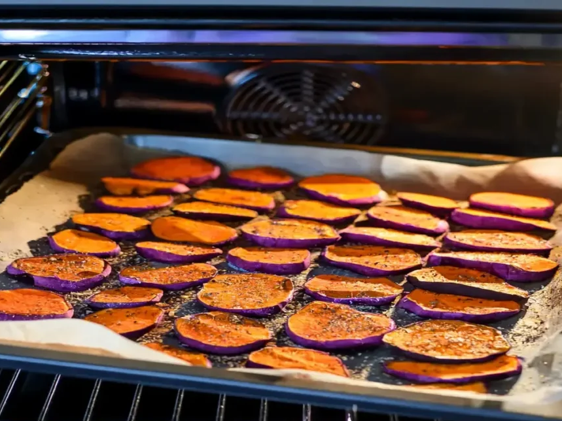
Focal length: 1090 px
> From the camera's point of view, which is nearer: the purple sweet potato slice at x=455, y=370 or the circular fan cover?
purple sweet potato slice
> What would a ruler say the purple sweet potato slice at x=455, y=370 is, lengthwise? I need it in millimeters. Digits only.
86
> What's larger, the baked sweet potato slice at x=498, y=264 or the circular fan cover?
circular fan cover
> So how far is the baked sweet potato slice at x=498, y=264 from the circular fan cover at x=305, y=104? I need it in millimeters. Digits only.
227
